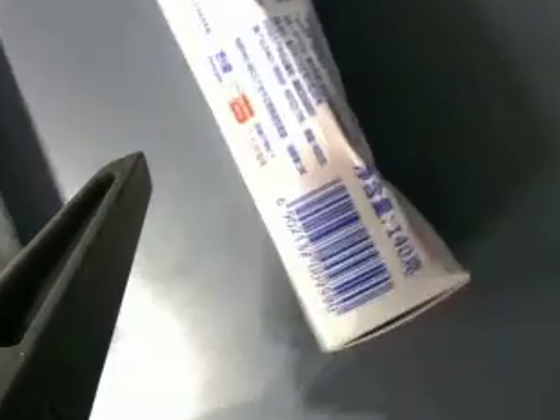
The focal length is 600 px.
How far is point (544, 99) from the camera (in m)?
0.232
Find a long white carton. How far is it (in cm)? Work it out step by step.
Location: (371, 268)
Edges: (213, 112), (330, 54)
Span in pixels = √((330 − 213)² + (112 − 54)²) = 131 px
Physical span ≈ 3.7 cm
Depth = focal length × physical span ÷ span in pixels = 600 × 3.7 ÷ 131 = 16.9 cm
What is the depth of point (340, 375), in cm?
21.6
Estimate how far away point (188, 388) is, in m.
0.212
